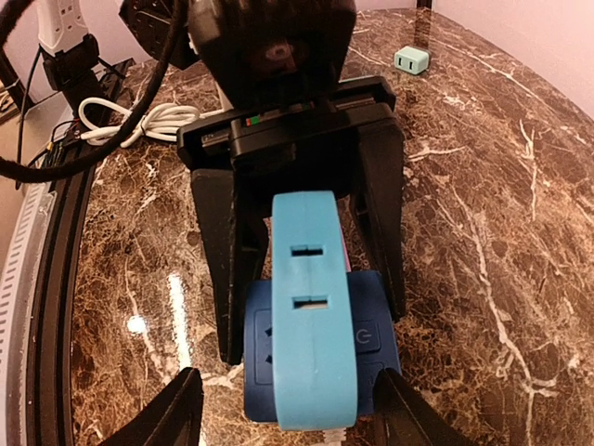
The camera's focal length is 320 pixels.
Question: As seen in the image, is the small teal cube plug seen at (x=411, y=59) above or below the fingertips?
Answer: above

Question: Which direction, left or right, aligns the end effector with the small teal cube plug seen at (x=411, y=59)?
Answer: right

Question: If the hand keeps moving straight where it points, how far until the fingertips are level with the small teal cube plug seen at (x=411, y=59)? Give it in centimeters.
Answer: 37.6

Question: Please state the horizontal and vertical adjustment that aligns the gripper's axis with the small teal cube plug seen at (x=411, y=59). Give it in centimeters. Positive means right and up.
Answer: 16.8, 12.9

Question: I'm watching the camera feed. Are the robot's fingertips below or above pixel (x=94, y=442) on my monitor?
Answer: above

